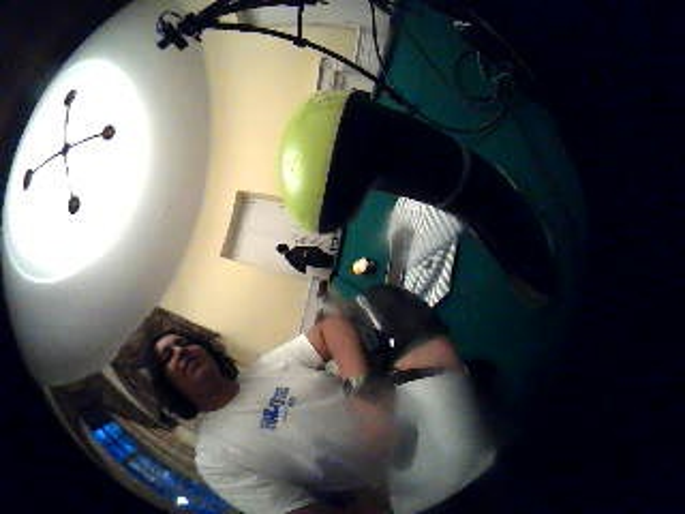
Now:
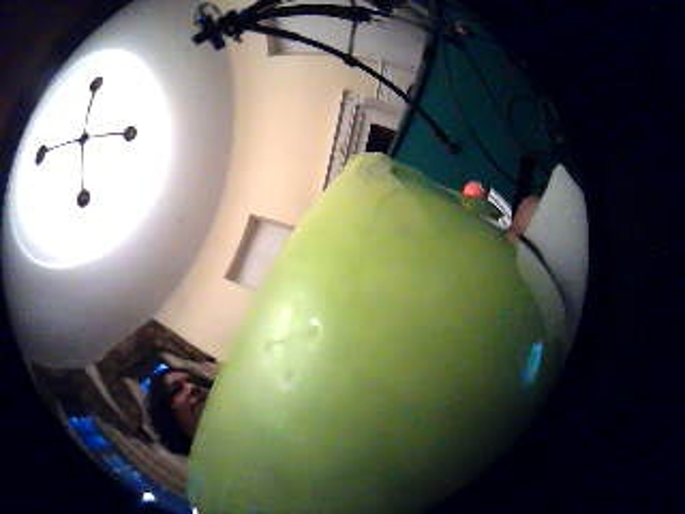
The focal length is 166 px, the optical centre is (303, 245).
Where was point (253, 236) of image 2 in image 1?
[242, 214]
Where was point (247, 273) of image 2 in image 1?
[243, 249]
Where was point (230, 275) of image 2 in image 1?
[226, 253]
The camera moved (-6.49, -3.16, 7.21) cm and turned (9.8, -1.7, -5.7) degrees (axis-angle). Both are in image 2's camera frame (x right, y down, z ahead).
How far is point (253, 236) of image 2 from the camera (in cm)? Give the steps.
In image 1: (242, 214)
Lens distortion: small
Corrected for the turn = (242, 214) rotated by (-9.8, 1.7, 5.7) degrees = (251, 237)
Parallax in x = 251 - 253 = -2 px, too small to triangulate
Estimated depth: about 369.2 cm
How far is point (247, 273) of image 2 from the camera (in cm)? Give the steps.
In image 1: (243, 249)
Lens distortion: small
Corrected for the turn = (243, 249) rotated by (-9.8, 1.7, 5.7) degrees = (246, 272)
Parallax in x = 246 - 247 = -1 px, too small to triangulate
Estimated depth: about 340.2 cm
